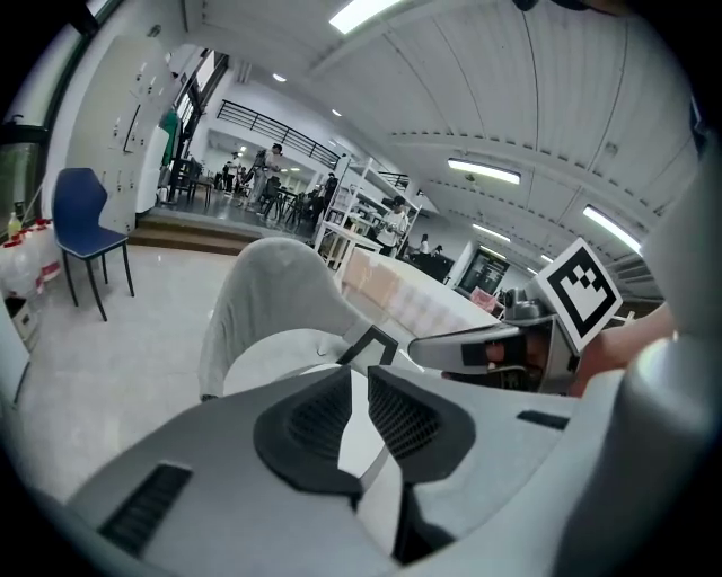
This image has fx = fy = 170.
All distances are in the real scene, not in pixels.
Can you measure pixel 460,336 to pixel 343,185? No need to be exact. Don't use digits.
three thousand two hundred seventy-two millimetres
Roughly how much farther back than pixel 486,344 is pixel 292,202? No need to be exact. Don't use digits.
three thousand six hundred eighty-one millimetres
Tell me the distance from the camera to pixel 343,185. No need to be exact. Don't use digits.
two thousand eight hundred thirteen millimetres
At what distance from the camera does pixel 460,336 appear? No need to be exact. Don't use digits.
one hundred thirty millimetres
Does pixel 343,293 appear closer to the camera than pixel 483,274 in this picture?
yep
